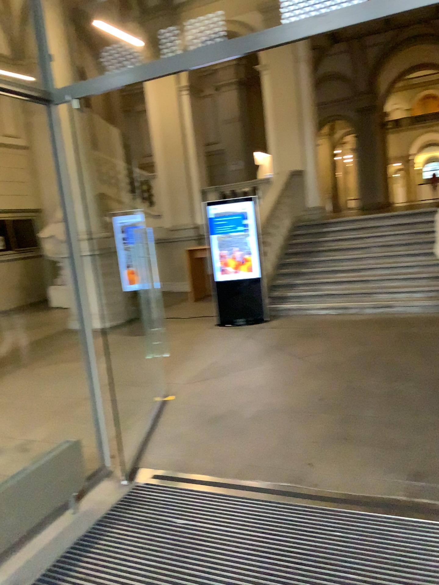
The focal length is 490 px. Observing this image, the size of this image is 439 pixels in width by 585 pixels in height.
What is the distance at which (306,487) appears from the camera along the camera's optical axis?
8.81 feet

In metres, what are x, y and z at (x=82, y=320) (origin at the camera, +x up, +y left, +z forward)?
(-0.18, 0.84, 2.95)

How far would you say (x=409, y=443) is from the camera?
9.96 feet

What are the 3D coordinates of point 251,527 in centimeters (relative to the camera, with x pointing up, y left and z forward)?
(-116, -15, 238)

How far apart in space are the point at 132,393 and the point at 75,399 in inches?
20.6

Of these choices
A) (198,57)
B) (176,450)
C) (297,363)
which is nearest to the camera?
(198,57)

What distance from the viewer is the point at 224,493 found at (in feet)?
8.87

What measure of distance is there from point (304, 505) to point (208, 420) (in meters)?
1.32

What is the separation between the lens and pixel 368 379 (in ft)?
13.8

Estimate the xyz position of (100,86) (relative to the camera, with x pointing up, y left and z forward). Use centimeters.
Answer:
(113, 66, 270)

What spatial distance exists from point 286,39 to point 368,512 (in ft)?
7.61

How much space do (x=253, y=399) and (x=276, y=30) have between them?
9.11 feet

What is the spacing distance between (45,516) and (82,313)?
1.12 m

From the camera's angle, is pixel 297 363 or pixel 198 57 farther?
pixel 297 363

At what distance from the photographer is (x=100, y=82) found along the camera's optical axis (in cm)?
270

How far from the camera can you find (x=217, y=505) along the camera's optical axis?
2.60m

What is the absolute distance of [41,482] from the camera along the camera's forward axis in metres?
2.46

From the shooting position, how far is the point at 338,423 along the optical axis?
3434mm

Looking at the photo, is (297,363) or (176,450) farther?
(297,363)

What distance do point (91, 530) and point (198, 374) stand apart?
246cm

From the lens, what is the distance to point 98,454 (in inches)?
125

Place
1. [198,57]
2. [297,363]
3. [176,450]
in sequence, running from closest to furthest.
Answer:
[198,57] < [176,450] < [297,363]
